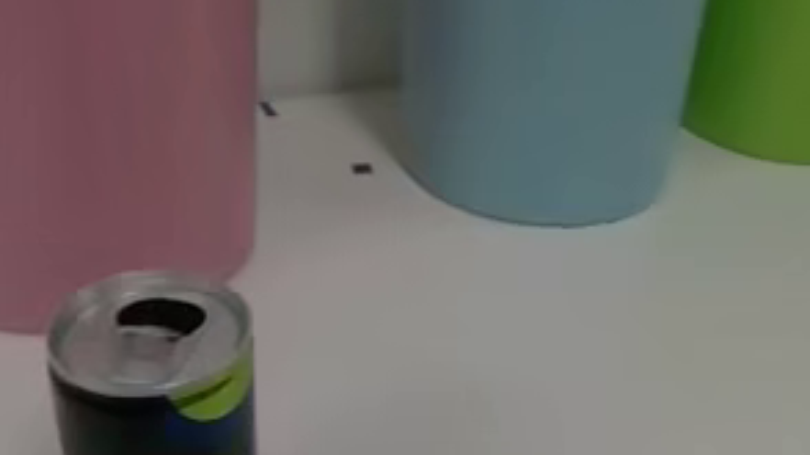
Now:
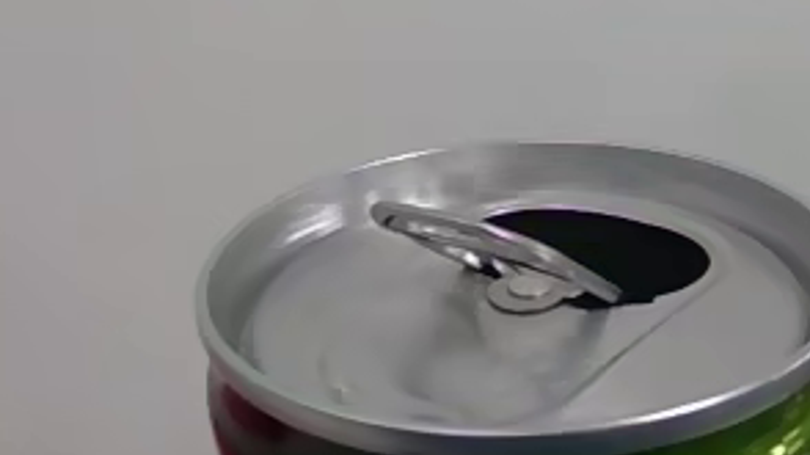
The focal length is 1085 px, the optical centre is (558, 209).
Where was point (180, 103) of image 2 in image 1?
out of view
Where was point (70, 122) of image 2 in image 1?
out of view
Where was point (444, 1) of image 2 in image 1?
out of view
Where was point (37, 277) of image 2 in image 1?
out of view
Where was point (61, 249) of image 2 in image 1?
out of view
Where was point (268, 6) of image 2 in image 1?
out of view
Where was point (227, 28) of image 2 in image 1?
out of view
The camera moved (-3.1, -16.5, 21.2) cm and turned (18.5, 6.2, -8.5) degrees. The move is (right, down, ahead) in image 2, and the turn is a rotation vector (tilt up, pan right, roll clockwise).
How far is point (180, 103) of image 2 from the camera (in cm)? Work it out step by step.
Match in image 1: out of view, so can't triangulate
Estimated depth ≈ 33.2 cm
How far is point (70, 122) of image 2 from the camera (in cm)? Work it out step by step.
Match in image 1: out of view, so can't triangulate
Estimated depth ≈ 31.8 cm
